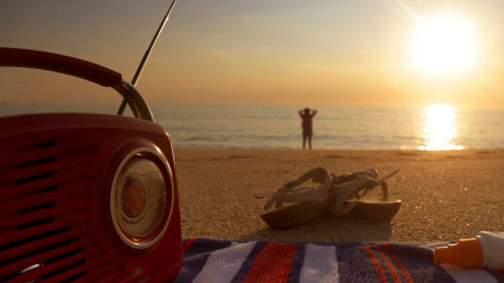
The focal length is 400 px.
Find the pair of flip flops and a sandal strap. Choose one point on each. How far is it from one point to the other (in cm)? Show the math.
Pair of flip flops: at (330, 198), depth ≈ 103.5 cm
Sandal strap: at (302, 192), depth ≈ 97.5 cm
Difference in the image plane ≈ 7.6 cm
Depth difference = 103.5 − 97.5 = 6.0 cm
Straight-line distance = √(difference in the image plane² + depth difference²) = √(7.6² + 6.0²) = 9.7 cm
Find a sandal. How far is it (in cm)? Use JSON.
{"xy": [298, 200], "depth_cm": 96.6}
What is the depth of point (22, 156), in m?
0.447
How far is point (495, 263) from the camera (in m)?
0.658
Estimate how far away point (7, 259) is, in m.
0.430
